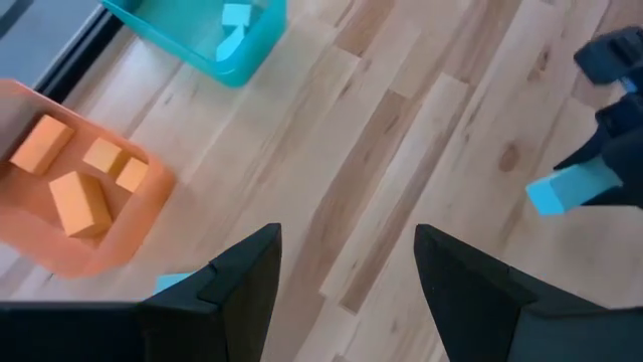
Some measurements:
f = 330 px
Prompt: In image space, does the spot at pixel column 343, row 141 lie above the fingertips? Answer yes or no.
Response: yes

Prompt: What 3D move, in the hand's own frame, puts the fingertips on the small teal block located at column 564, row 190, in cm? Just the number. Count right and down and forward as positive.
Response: 19.1, 4.2, 15.7

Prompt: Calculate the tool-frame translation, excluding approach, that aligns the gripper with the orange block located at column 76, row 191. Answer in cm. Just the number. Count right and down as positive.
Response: -25.4, 6.0

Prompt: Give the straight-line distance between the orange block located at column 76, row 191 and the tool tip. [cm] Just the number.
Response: 32.8

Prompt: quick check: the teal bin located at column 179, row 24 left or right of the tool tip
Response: left

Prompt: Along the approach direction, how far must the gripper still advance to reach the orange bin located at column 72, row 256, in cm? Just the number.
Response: 18.0

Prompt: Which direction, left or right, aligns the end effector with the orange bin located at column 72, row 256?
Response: left

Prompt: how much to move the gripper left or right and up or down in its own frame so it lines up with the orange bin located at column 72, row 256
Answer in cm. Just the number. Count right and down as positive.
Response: -26.1, 12.3

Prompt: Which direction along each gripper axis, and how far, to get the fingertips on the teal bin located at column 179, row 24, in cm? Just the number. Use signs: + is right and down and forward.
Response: -18.5, -10.3, 33.3

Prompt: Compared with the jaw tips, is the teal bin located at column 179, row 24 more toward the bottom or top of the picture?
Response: top

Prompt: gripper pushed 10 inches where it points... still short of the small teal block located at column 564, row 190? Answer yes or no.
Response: no

